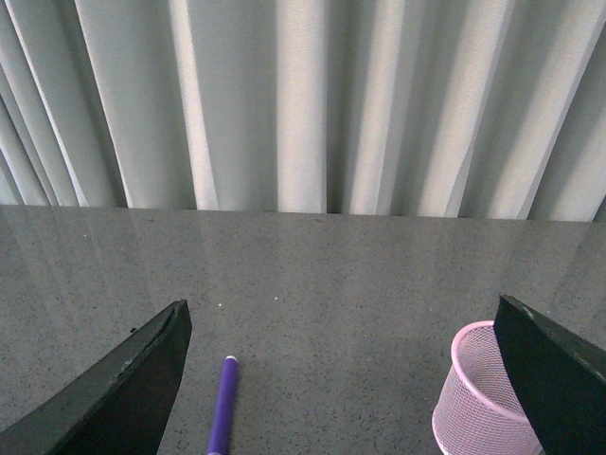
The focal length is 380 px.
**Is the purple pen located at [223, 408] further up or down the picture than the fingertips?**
down

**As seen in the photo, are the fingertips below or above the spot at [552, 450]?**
above

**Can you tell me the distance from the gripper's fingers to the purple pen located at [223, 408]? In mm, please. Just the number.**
291

